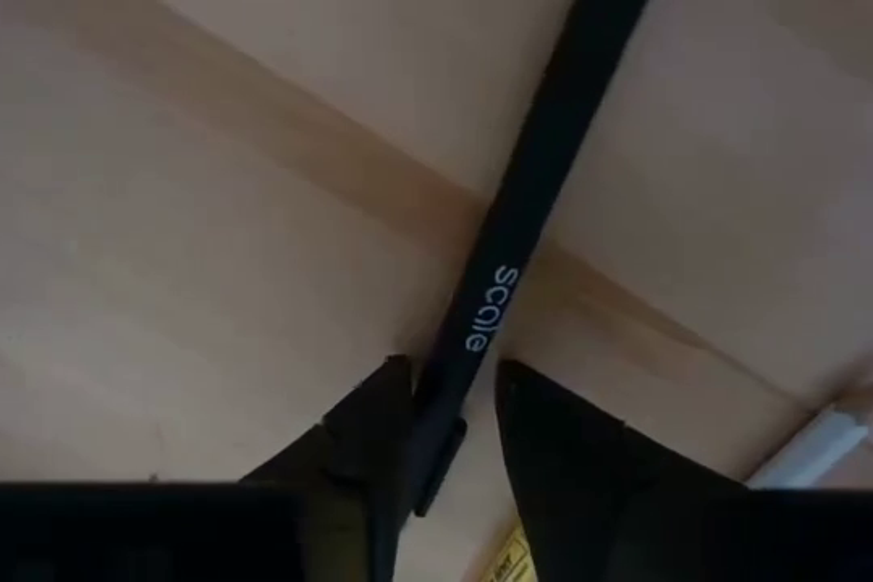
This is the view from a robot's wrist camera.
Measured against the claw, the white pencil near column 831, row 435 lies right.
